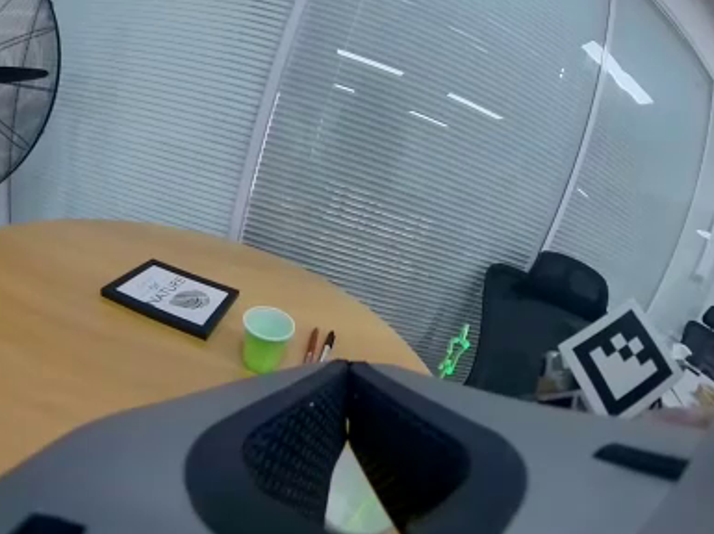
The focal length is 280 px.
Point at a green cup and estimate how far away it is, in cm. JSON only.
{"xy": [267, 327], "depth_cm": 38.7}
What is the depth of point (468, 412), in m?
0.064
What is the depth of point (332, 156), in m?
0.840
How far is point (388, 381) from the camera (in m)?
0.088
